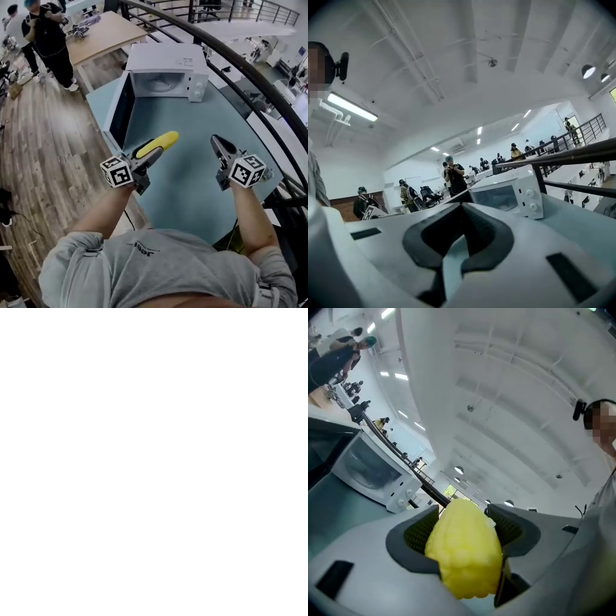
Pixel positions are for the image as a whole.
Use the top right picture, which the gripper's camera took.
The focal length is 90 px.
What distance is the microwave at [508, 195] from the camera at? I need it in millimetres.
595 millimetres.
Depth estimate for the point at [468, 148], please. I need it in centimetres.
536.0 centimetres.
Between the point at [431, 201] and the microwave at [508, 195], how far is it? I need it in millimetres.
3797 millimetres.
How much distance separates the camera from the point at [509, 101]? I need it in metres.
2.250 metres.
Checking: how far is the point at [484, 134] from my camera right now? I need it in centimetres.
510.9 centimetres.
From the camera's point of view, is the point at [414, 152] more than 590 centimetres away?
No.
